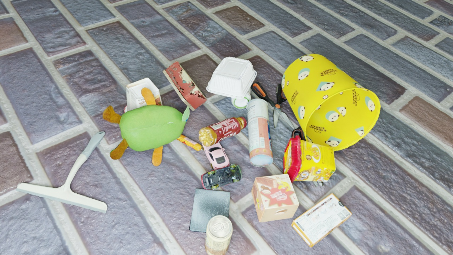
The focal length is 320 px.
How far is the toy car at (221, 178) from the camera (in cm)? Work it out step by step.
Opposite edges: (201, 183), (240, 170)
True span ≈ 11.3 cm
Span in the image = √((240 - 201)² + (183 - 170)²) = 41 px
Distance = focal length · true span / span in the image = 320 · 11.3 / 41 = 88.2 cm
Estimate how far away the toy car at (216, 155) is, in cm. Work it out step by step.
Opposite edges: (212, 145), (222, 168)
True span ≈ 7.4 cm
Span in the image = √((222 - 212)² + (168 - 145)²) = 25 px
Distance = focal length · true span / span in the image = 320 · 7.4 / 25 = 94.7 cm
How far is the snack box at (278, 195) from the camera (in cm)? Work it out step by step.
Opposite edges: (253, 200), (296, 194)
True span ≈ 11.3 cm
Span in the image = √((296 - 253)² + (200 - 194)²) = 43 px
Distance = focal length · true span / span in the image = 320 · 11.3 / 43 = 84.1 cm
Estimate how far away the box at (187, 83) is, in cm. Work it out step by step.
Opposite edges: (169, 66), (199, 106)
True span ≈ 16.8 cm
Span in the image = √((199 - 169)² + (106 - 66)²) = 50 px
Distance = focal length · true span / span in the image = 320 · 16.8 / 50 = 107.5 cm
